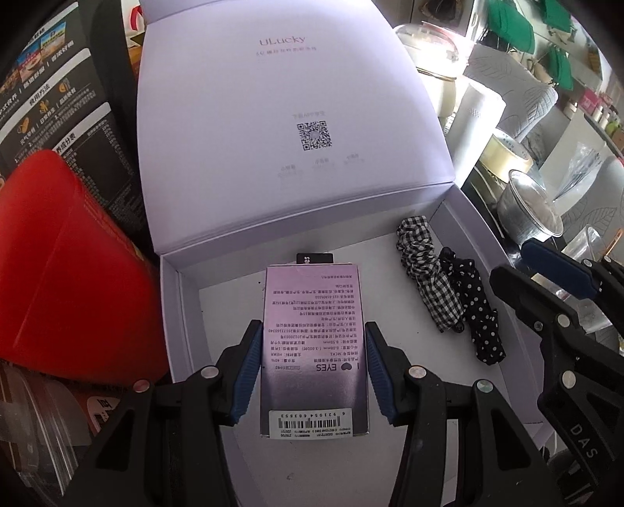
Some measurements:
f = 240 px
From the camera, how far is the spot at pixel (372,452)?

approx. 0.119 m

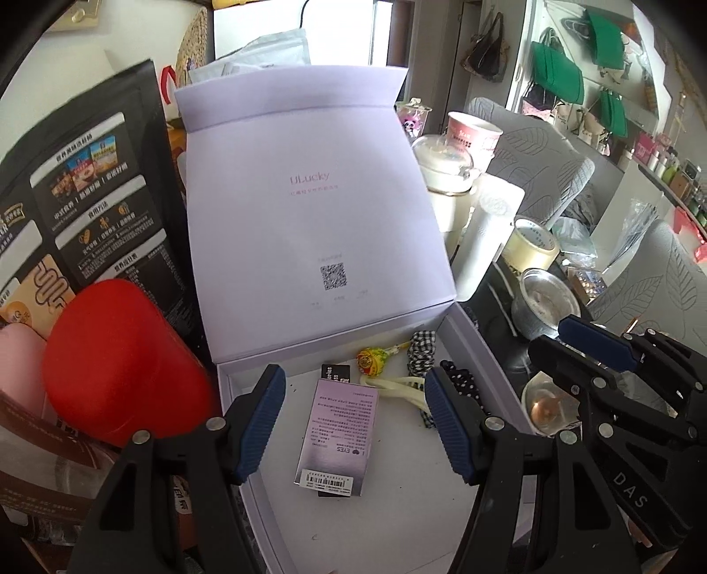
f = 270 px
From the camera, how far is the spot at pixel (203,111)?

approx. 0.177 m

